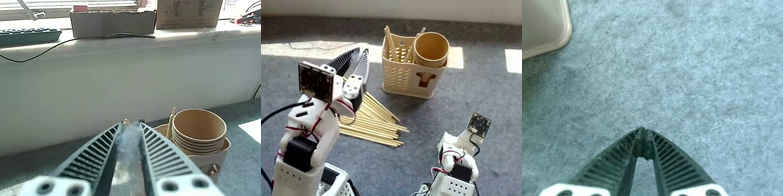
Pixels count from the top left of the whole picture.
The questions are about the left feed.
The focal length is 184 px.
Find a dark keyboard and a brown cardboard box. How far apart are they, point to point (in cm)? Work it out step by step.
Dark keyboard: pixel (29, 34), depth ≈ 36.9 cm
Brown cardboard box: pixel (112, 21), depth ≈ 39.5 cm
Gap in the image plane ≈ 16.8 cm
Depth gap = 39.5 - 36.9 = 2.6 cm
Straight-line distance = sqrt(gap in the image plane^2 + depth gap^2) = sqrt(16.8^2 + 2.6^2) = 17.0 cm
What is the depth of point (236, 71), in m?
0.608
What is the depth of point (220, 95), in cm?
63.7
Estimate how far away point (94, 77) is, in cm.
46.5
